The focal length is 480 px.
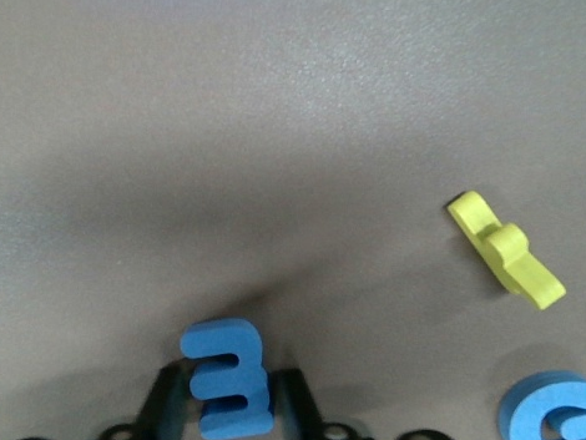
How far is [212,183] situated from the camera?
14.1 centimetres

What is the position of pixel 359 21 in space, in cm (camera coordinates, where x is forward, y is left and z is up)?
(13.4, -1.8, 5.5)

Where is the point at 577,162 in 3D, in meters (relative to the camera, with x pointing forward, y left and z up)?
(0.142, -0.081, 0.016)

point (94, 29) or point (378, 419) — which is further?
point (378, 419)

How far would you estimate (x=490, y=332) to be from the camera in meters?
0.150

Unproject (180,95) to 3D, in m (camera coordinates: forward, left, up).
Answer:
(0.136, 0.032, 0.036)

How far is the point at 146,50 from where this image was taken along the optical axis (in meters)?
0.134

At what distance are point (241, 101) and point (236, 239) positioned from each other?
4.0 cm

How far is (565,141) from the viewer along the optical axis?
0.141 meters

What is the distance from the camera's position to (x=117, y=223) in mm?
142

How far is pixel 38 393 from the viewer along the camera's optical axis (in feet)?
0.490

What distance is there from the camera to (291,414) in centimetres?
13.1

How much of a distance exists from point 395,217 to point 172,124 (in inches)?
2.78

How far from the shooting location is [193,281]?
145 millimetres

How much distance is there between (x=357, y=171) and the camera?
14.1cm

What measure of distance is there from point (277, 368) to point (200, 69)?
93 mm

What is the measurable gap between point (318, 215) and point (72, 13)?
91 millimetres

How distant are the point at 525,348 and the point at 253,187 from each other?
96mm

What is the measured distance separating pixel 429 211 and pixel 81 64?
0.109 metres
